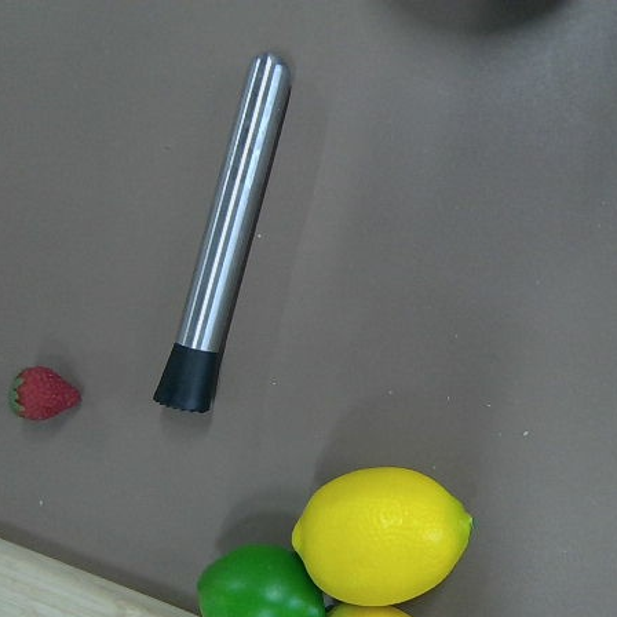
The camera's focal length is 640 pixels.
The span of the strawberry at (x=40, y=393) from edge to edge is 3.1 cm.
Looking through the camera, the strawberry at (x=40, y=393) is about 37.2 cm away.
